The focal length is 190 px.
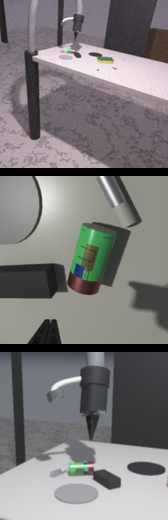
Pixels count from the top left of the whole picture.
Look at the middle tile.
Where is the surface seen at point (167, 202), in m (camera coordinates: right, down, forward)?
(0.074, -0.051, 0.167)

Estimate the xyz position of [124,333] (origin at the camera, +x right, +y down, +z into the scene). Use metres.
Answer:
(0.046, 0.085, 0.216)

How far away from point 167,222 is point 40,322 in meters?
0.185

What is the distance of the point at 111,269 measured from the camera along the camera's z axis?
0.196 metres

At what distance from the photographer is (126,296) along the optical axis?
20.2 cm

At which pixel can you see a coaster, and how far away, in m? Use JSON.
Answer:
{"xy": [0, 201], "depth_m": 0.195}

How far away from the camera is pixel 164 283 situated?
0.189 m

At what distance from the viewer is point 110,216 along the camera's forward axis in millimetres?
181

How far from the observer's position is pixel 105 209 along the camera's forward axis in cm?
17.9

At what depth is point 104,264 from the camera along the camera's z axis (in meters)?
0.170

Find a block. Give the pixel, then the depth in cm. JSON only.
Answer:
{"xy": [24, 281], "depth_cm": 19.6}

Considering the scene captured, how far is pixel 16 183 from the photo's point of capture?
185mm

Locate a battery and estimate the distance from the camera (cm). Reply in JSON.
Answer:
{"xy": [91, 258], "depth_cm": 16.2}

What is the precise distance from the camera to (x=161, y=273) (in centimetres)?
18.7
